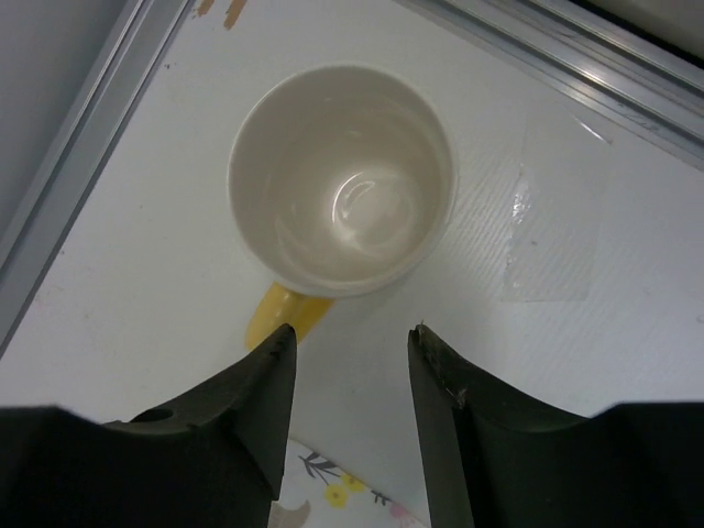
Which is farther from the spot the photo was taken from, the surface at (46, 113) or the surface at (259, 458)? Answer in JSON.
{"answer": "surface at (46, 113)"}
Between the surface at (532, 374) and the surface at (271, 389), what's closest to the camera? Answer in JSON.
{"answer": "surface at (271, 389)"}
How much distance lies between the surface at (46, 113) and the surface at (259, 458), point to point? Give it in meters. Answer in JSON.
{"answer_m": 0.324}
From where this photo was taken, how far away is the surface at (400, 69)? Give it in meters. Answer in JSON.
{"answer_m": 0.240}
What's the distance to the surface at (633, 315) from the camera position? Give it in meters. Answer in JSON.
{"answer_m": 0.220}
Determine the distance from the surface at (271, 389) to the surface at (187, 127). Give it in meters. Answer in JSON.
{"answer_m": 0.217}
